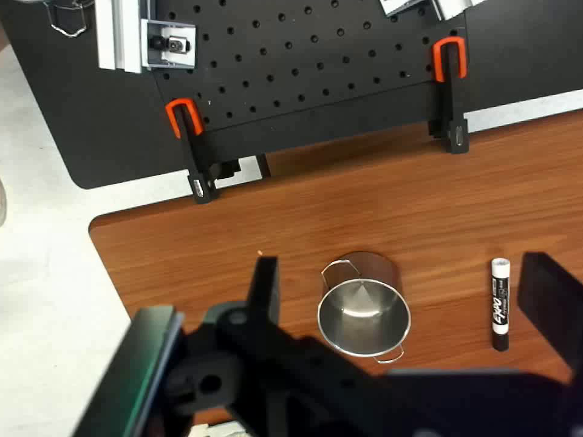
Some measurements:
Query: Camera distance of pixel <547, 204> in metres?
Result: 0.453
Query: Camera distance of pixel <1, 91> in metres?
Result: 1.302
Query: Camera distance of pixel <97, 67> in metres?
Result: 0.470
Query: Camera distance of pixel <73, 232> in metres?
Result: 1.457
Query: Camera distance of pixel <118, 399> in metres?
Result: 0.085
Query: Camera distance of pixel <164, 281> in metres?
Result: 0.548
